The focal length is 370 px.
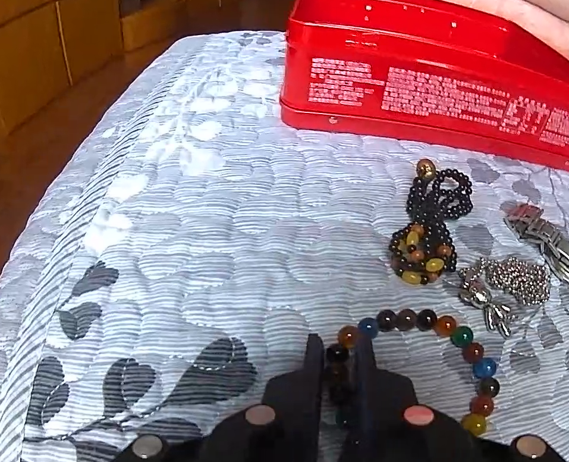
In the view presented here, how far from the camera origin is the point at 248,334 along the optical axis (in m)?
0.13

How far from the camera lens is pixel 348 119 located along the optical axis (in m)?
0.22

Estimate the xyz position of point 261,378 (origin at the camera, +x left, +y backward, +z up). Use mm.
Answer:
(9, -118, -50)

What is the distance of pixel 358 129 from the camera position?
222mm

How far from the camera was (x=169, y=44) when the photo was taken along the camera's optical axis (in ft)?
5.55

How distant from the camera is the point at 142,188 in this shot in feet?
0.61

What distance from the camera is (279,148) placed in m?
0.21

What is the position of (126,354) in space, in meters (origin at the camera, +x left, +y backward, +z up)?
(0.059, -0.121, -0.044)

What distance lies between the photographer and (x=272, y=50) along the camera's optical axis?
33.1cm

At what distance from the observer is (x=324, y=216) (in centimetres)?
17.3

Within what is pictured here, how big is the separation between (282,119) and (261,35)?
0.641ft

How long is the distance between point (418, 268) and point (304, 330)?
0.05 m

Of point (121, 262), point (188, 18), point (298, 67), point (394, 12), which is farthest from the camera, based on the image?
point (188, 18)

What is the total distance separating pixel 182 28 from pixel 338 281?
2.20 metres

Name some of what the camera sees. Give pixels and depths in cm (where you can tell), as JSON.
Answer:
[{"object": "grey leaf-patterned bedspread", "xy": [194, 237], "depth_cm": 16.0}, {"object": "multicoloured bead bracelet", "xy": [446, 326]}, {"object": "open red tin", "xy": [443, 100], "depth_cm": 19.8}, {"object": "wooden sideboard", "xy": [39, 29]}, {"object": "silver ball chain", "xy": [509, 282]}, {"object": "black bead necklace", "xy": [431, 225]}]

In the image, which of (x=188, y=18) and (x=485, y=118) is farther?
(x=188, y=18)

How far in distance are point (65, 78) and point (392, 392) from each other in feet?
5.57

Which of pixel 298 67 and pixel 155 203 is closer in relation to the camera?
pixel 155 203
